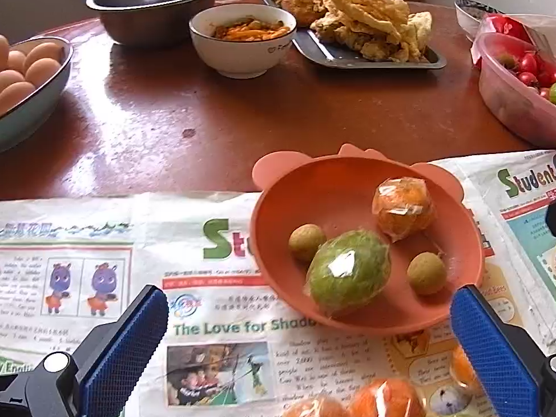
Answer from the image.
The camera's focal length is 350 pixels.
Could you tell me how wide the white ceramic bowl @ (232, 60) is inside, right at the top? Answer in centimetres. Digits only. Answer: 10.9
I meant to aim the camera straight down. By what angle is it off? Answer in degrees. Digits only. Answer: 38
